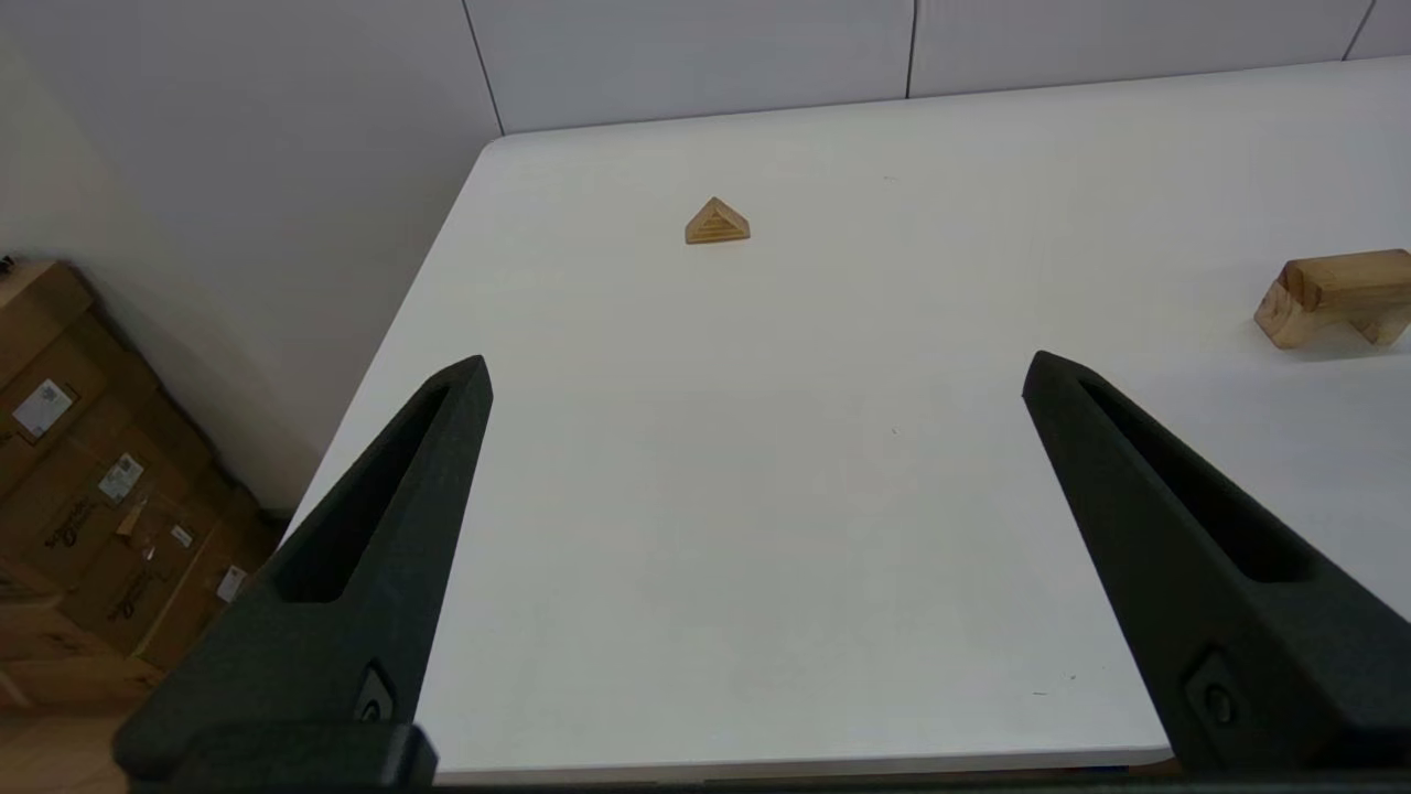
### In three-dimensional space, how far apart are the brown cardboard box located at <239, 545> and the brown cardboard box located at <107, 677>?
They're about 25.0 centimeters apart.

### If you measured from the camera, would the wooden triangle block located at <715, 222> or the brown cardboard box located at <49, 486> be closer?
Closer: the wooden triangle block

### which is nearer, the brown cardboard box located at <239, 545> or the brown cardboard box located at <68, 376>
It's the brown cardboard box located at <68, 376>.

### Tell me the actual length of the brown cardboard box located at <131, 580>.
Probably 26.0 centimeters.

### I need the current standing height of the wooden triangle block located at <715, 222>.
It stands 2.1 centimeters high.

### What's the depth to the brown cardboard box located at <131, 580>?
Roughly 99.3 centimeters.

